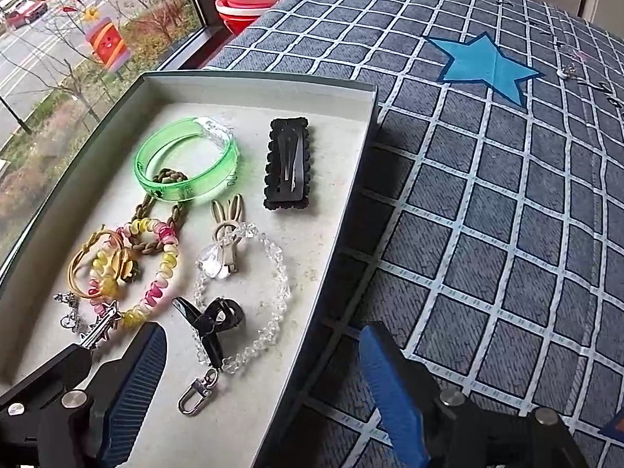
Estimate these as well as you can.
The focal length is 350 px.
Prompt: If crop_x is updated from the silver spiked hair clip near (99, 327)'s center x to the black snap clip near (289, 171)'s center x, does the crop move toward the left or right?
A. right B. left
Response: A. right

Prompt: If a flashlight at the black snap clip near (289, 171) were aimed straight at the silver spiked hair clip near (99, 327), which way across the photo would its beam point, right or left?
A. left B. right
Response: A. left

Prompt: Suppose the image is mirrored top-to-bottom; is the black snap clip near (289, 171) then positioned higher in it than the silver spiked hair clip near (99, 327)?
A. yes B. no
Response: B. no

